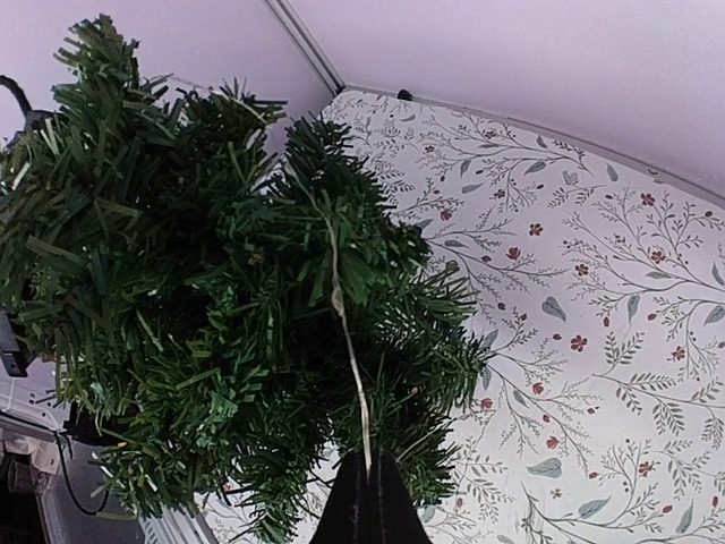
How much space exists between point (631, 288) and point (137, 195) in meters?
0.42

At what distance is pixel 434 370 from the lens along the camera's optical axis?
0.567 ft

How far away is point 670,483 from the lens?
9.18 inches

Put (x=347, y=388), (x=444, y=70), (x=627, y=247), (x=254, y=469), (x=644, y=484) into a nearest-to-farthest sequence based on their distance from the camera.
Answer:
(x=254, y=469) < (x=347, y=388) < (x=644, y=484) < (x=627, y=247) < (x=444, y=70)

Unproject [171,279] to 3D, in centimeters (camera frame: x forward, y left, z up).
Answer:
(12.4, 6.7, -0.3)

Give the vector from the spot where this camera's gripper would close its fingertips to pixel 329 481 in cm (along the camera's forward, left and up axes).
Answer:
(29.1, 4.0, -18.2)

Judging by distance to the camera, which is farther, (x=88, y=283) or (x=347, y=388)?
(x=347, y=388)

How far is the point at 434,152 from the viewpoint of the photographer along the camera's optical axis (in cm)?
54.2

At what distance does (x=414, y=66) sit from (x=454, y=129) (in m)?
0.14

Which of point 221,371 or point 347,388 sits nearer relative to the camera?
point 221,371

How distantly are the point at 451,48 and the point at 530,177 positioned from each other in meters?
0.22

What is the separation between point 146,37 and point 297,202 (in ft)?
2.02

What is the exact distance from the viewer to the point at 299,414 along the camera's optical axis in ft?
0.53

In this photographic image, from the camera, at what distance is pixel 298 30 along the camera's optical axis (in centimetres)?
65.4

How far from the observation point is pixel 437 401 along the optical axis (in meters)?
0.17

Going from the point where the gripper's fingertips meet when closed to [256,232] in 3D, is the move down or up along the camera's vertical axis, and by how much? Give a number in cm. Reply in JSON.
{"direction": "up", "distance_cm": 6.5}

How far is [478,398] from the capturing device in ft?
1.19

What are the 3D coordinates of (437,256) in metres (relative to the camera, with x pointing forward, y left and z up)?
(0.460, -0.089, 0.016)

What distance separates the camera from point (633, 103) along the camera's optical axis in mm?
338

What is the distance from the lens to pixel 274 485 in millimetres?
143

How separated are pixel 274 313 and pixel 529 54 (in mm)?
455

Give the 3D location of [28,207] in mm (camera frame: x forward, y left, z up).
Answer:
(85, 101, 19)

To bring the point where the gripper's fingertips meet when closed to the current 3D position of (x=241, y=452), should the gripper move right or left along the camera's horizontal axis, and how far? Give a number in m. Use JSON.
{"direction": "left", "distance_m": 0.051}

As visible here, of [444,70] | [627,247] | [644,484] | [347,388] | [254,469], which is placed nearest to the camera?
[254,469]

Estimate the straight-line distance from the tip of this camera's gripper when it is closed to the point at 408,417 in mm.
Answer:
77

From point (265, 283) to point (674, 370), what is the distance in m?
0.37

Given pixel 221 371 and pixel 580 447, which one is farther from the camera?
pixel 580 447
